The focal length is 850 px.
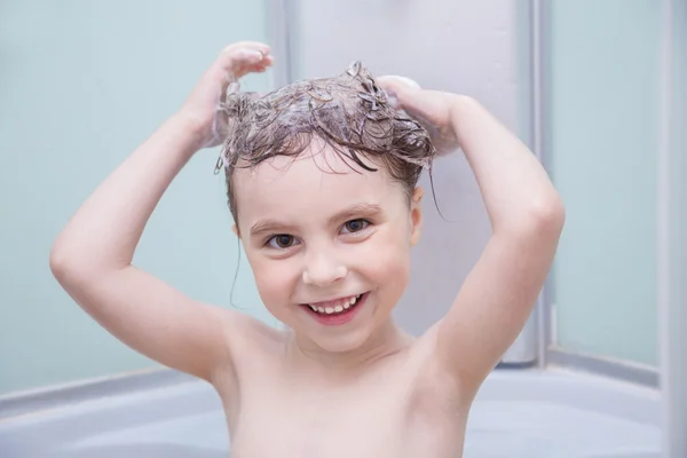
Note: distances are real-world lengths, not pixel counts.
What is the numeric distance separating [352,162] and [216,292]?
1.78ft

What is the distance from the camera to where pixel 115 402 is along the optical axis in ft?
3.77

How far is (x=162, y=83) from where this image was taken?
1.16m

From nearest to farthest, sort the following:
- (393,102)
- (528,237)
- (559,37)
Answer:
1. (528,237)
2. (393,102)
3. (559,37)

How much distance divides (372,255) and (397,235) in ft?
0.12

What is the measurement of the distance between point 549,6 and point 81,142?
63 centimetres

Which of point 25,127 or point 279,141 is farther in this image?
point 25,127

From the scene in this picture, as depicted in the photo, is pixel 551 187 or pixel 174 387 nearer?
pixel 551 187

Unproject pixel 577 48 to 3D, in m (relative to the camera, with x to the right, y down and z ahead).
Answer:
(0.28, -0.22, 1.02)

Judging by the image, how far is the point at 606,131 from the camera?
39.8 inches

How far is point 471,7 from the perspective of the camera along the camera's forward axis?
100 cm

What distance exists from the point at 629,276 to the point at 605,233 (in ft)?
0.21

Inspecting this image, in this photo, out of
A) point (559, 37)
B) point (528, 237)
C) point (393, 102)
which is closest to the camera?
point (528, 237)

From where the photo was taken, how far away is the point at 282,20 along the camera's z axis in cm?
112

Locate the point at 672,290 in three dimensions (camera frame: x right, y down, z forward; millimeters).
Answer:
(241, 45, 620)

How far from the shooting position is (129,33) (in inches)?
45.4

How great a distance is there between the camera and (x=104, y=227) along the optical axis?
0.82m

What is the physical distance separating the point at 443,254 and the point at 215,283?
0.35m

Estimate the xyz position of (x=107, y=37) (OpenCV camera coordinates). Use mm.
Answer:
(-321, -260, 1148)

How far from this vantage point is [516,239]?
27.7 inches

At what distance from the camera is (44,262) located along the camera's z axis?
45.2 inches

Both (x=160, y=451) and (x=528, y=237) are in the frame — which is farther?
(x=160, y=451)

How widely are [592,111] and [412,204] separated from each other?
351mm
